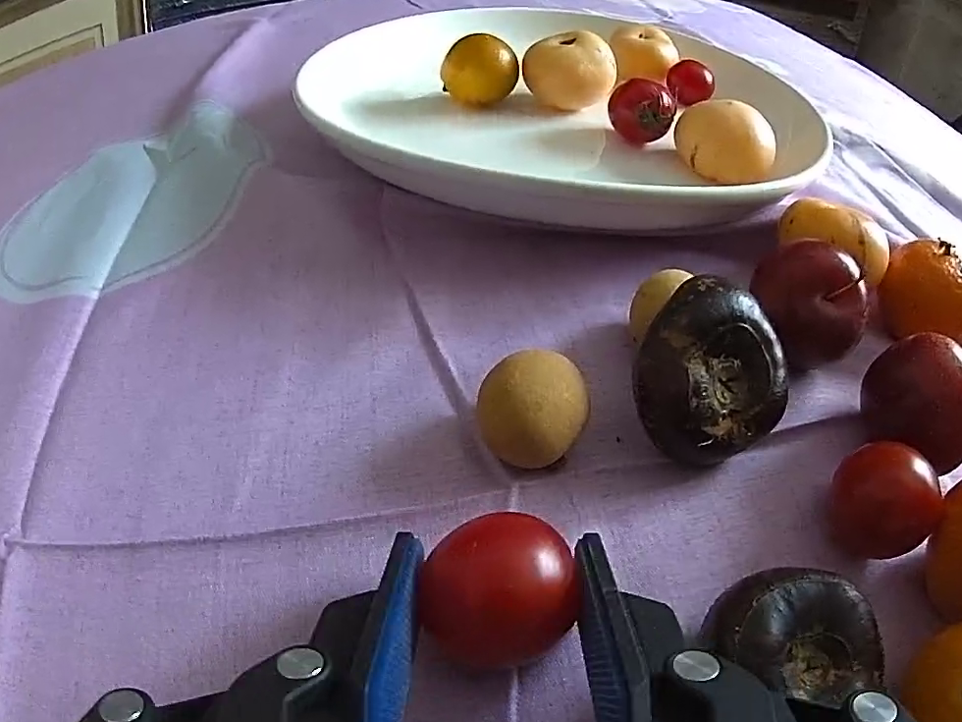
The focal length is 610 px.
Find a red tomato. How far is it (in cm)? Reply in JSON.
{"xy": [498, 594], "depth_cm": 10.2}
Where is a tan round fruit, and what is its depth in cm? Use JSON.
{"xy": [532, 408], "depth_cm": 13.9}
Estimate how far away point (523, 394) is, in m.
0.140
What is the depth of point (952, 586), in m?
0.110
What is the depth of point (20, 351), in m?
0.171
